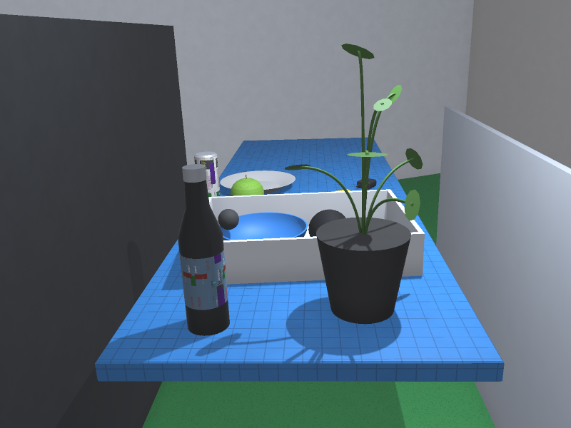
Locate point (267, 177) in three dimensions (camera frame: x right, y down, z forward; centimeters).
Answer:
(-5.1, -10.2, 147.7)

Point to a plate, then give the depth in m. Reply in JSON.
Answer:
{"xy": [263, 177], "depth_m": 1.479}

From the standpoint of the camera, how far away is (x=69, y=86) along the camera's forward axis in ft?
3.684

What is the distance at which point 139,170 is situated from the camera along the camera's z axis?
5.112 feet

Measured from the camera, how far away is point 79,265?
3.788 feet

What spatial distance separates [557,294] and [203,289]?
0.781 meters

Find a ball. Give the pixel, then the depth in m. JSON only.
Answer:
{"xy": [228, 219], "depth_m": 0.973}

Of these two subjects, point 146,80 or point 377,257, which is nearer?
point 377,257

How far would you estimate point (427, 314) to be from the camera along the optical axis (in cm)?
75.1

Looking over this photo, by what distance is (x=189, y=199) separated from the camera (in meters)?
0.674

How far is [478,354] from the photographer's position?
0.654m

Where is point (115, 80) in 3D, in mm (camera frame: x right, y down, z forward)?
(-448, -352, 1386)

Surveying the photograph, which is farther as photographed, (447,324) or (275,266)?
(275,266)

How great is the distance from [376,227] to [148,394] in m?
1.145

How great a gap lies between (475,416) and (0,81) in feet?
4.825

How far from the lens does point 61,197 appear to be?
107.6 cm

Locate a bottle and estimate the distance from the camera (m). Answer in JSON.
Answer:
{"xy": [202, 258], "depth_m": 0.683}

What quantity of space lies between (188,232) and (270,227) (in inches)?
15.26

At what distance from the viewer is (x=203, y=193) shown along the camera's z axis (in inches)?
26.55

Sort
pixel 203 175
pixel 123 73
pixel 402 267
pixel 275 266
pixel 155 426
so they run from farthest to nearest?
pixel 155 426
pixel 123 73
pixel 275 266
pixel 402 267
pixel 203 175
